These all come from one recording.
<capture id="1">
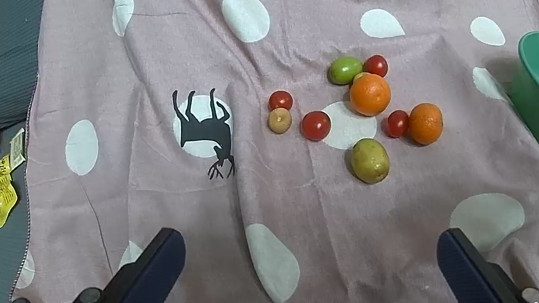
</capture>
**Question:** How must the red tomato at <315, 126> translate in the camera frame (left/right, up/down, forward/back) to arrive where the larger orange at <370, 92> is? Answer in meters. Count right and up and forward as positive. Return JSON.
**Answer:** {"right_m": 0.058, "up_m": 0.036, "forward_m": 0.004}

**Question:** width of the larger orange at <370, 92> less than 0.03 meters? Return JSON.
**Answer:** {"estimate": false}

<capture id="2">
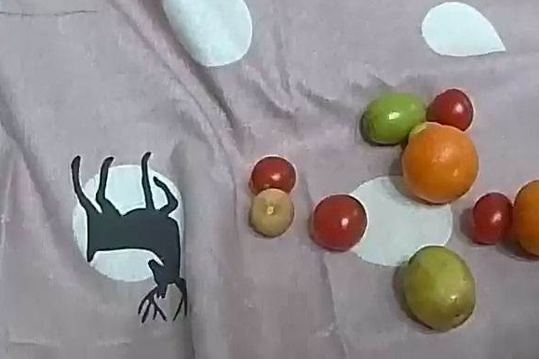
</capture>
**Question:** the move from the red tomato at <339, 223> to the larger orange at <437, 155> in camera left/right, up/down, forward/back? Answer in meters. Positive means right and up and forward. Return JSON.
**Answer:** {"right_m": 0.055, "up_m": 0.038, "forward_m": 0.005}

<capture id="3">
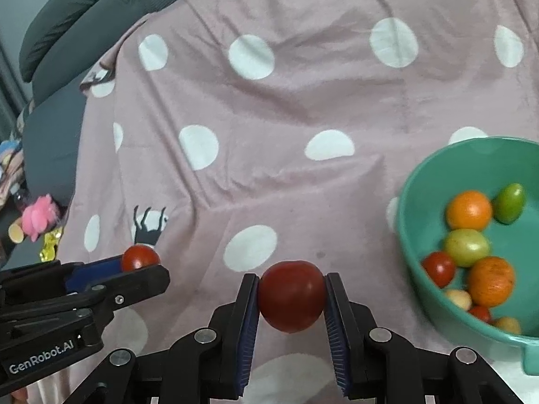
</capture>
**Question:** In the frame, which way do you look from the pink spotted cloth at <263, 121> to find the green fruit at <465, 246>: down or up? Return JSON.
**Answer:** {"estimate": "down"}

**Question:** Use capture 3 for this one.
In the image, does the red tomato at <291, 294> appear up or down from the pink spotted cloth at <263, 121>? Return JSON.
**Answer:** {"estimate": "down"}

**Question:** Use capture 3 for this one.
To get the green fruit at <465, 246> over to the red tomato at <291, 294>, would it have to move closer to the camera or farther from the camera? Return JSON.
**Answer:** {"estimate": "closer"}

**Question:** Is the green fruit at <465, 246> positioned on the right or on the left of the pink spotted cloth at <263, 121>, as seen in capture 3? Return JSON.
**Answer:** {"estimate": "right"}

